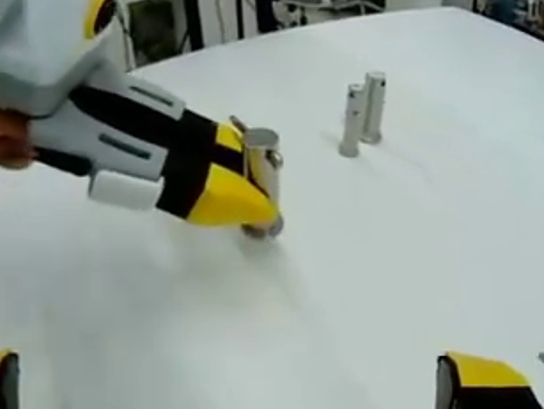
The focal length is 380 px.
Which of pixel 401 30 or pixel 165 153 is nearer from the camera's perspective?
pixel 165 153

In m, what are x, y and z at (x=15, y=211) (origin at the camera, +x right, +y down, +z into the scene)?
(-0.221, 0.008, 0.271)

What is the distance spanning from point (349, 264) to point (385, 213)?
0.191 feet

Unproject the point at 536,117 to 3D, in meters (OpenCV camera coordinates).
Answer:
(0.352, -0.108, 0.396)

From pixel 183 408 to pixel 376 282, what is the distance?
133 mm

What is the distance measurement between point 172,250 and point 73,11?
16.5 cm

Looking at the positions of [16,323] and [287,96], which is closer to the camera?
[16,323]

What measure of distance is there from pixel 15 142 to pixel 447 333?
0.856ft

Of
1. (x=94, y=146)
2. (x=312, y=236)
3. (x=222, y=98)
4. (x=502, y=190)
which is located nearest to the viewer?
(x=94, y=146)

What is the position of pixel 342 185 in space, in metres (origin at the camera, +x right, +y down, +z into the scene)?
(0.056, -0.015, 0.295)

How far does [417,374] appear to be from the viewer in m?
0.176

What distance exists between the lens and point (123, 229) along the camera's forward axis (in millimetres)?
257

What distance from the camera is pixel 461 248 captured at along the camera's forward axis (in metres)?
0.242

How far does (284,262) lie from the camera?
0.776 feet

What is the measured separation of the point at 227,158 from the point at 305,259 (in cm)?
8.3

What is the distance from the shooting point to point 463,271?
0.743 ft

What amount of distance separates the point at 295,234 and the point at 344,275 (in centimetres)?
4.6

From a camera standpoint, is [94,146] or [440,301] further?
[440,301]

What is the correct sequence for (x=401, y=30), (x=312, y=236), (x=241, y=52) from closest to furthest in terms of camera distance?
(x=312, y=236) → (x=241, y=52) → (x=401, y=30)

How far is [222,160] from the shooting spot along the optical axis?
8.12 inches

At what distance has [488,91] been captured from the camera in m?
0.444

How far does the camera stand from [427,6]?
9.498 feet

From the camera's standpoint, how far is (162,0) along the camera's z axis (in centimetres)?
194.5
